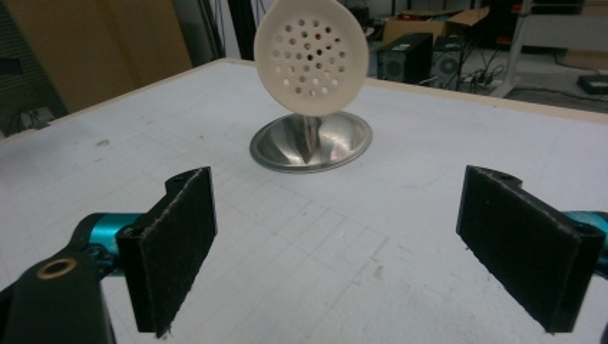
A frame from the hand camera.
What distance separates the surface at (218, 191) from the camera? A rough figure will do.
0.32 metres
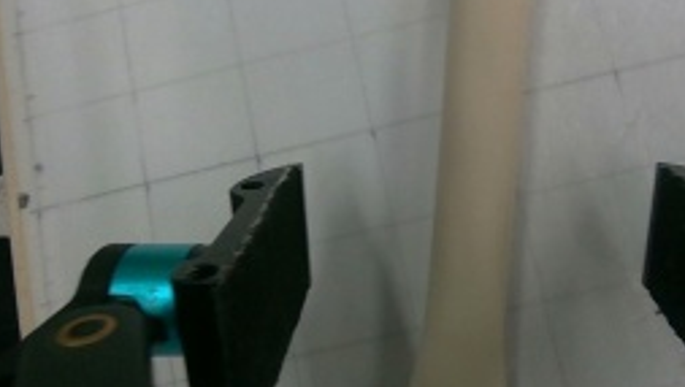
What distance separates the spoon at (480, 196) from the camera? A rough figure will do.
0.11 metres
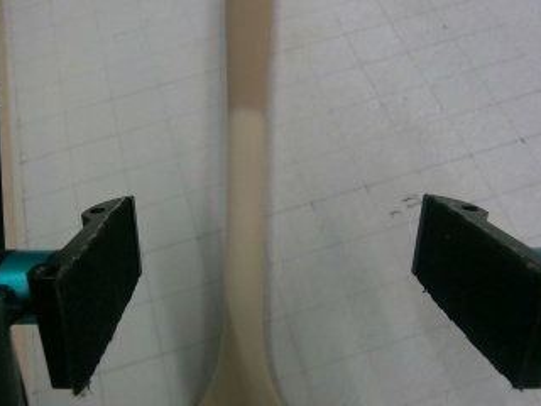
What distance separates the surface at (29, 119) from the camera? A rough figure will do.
0.17 metres
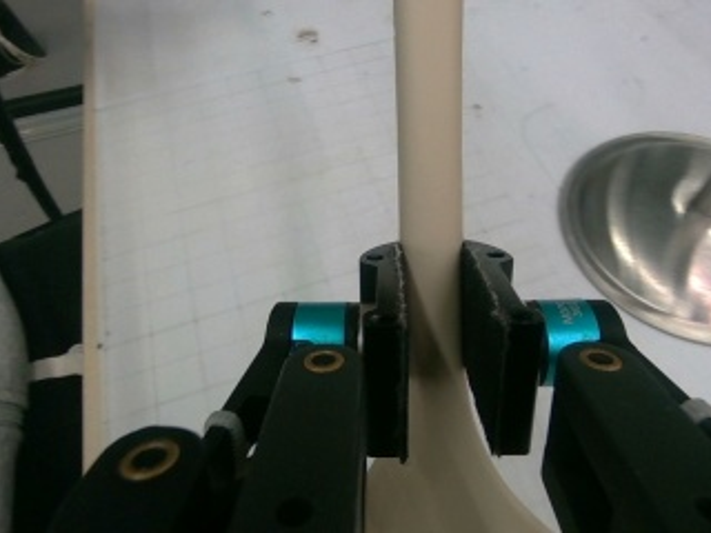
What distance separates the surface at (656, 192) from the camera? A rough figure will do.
0.27 metres
